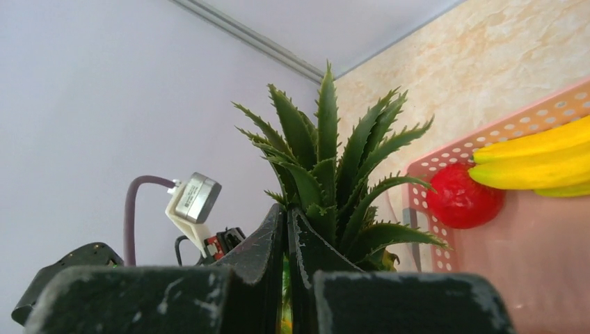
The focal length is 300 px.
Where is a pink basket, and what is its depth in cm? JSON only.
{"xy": [525, 250], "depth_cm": 32.2}
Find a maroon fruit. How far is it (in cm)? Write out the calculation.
Position in the image: (465, 203)
Endpoints: (441, 222), (476, 182)
Size in pixels = sqrt((476 - 441)^2 + (222 - 182)^2) = 53 px
Actual size: about 6.1 cm
Distance from the camera = focal length * actual size / size in pixels = 300 * 6.1 / 53 = 34.5 cm
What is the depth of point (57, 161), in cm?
60.1
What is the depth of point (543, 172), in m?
0.274
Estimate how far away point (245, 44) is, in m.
0.828
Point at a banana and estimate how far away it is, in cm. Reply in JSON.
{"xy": [554, 170], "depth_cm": 26.9}
